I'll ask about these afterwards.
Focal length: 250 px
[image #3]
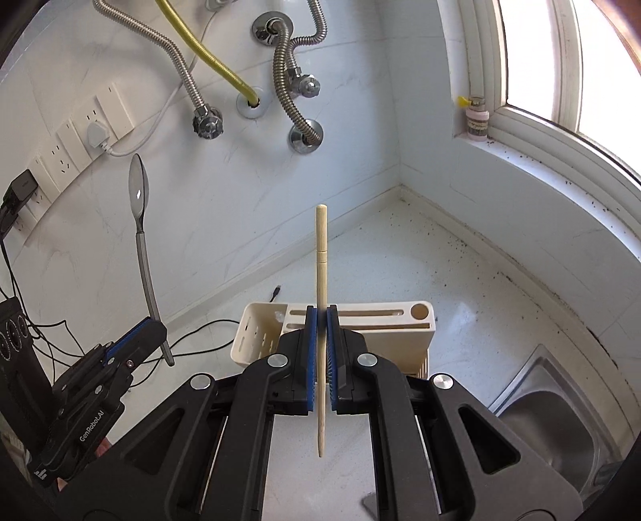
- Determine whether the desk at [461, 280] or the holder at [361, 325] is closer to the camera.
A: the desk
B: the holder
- B
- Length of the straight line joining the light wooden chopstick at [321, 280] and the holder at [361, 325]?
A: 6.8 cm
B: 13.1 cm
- B
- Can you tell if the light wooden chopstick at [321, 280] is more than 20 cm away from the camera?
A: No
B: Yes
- A
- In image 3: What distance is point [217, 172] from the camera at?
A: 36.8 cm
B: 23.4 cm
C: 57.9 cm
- A
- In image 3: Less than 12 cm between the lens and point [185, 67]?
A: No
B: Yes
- A
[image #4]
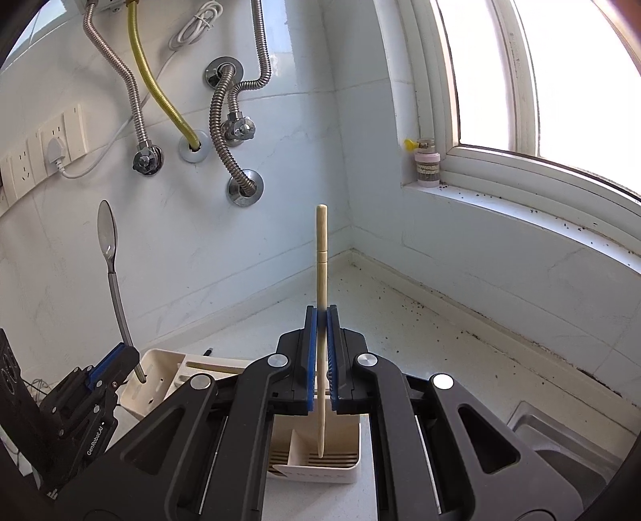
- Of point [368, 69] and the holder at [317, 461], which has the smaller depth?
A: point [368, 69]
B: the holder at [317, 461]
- B
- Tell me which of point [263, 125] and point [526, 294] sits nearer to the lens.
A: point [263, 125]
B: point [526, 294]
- B
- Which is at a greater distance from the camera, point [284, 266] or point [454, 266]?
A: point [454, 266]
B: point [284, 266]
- B
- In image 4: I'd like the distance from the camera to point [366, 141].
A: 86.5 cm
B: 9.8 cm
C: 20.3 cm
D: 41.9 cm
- D
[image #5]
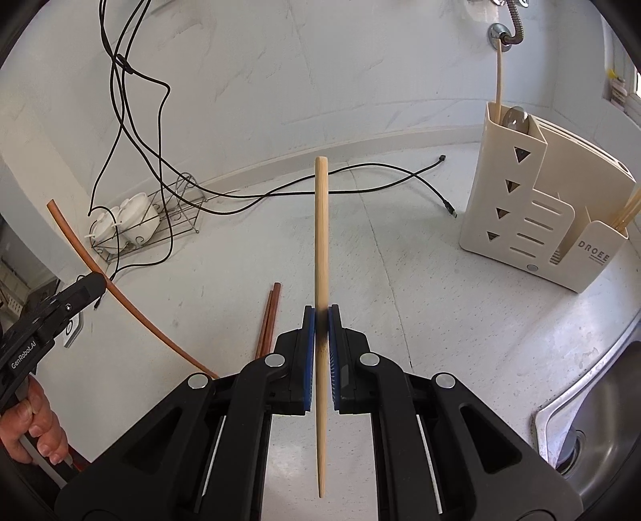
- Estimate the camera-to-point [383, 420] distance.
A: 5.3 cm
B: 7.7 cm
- A
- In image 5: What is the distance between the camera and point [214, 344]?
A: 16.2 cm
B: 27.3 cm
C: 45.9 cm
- B
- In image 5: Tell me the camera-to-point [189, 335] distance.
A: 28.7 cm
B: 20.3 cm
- A
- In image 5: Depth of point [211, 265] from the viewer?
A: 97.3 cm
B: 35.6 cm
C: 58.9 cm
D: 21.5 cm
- B
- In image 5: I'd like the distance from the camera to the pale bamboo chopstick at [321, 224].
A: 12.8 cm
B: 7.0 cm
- A
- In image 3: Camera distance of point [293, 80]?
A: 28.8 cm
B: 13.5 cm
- A
